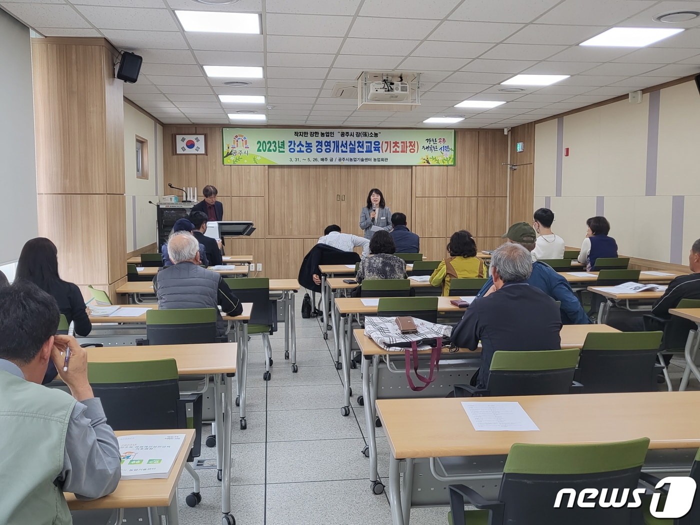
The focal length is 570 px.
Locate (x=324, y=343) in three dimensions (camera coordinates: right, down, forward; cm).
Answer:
(-28, 88, 618)

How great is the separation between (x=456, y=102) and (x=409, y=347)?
6074 millimetres

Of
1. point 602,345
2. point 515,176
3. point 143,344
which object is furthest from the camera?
point 515,176

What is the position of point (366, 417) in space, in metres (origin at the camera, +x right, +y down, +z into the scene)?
(0.10, 0.93, 3.38)

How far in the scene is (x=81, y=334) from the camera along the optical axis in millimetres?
3504

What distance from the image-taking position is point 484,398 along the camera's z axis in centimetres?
228

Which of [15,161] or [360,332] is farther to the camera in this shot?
[15,161]

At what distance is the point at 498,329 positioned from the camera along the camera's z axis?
269 cm

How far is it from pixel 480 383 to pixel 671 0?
3.27m

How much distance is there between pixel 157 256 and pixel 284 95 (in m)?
2.73

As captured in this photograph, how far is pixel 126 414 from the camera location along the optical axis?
2396 millimetres

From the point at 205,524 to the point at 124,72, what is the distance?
13.6 ft

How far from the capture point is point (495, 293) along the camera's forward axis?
273 cm

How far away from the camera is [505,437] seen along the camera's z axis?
6.11 ft

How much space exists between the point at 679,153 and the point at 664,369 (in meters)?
3.73

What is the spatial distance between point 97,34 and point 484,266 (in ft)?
12.9

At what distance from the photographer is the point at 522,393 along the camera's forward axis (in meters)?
2.49

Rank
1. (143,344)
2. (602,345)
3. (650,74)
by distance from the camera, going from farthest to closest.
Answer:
(650,74), (143,344), (602,345)

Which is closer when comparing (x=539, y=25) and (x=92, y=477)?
(x=92, y=477)

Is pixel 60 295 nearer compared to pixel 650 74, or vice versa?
pixel 60 295

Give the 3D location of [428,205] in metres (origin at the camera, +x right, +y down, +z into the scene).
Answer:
(1.57, -1.14, 11.38)

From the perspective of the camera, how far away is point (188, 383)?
10.2ft

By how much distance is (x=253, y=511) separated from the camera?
281 cm
